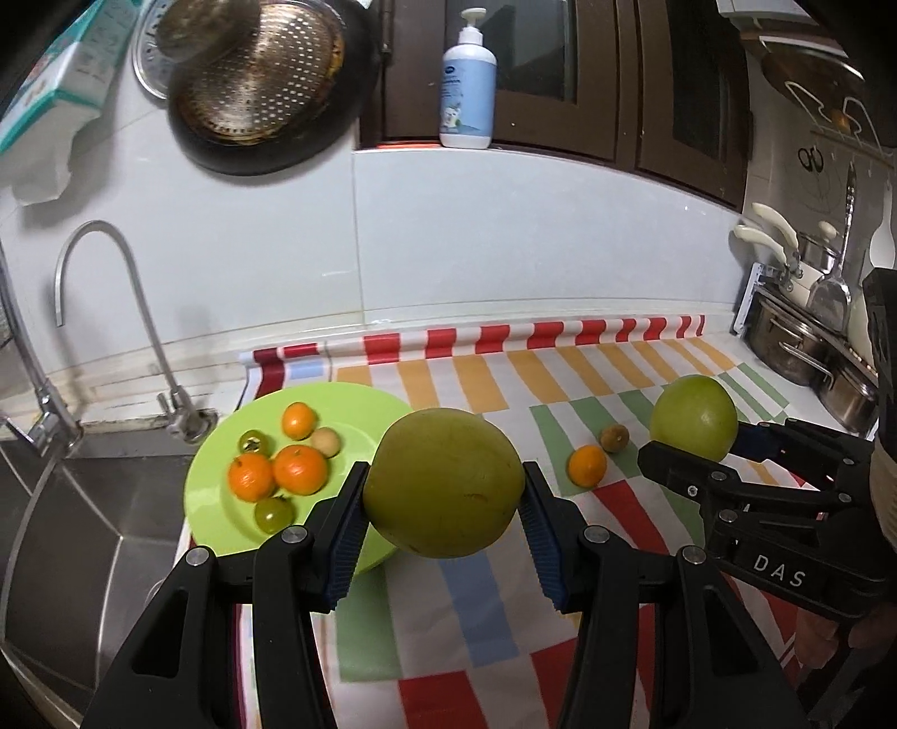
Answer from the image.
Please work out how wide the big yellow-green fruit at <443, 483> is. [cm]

4.3 cm

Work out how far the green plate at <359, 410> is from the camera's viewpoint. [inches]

12.7 in

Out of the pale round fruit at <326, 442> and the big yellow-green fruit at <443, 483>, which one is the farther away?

The pale round fruit

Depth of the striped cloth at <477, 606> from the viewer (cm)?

18.5 cm

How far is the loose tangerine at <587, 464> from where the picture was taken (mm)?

254 mm

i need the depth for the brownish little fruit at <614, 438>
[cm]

28.3 cm

